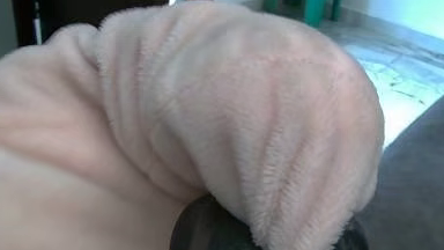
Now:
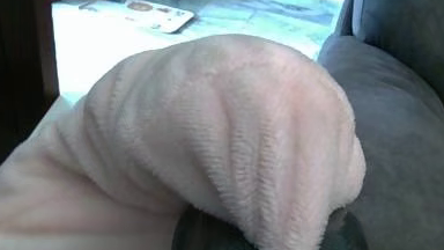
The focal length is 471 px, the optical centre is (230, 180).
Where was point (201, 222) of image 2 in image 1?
on the gripper
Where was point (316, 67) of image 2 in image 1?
moved
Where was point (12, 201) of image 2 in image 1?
moved
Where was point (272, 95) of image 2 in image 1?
moved
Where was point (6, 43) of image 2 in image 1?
hidden
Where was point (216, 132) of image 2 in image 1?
moved
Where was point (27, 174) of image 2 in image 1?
moved
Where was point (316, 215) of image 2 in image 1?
moved
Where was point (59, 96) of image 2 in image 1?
hidden
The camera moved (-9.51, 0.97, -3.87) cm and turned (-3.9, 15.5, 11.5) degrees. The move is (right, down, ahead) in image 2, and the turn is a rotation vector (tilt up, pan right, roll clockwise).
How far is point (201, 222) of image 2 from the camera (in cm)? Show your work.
Match in image 1: it moves with the camera, so can't triangulate
Estimated depth ≈ 7.4 cm
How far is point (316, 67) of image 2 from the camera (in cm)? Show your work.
Match in image 1: it moved, so can't triangulate
Estimated depth ≈ 8.1 cm
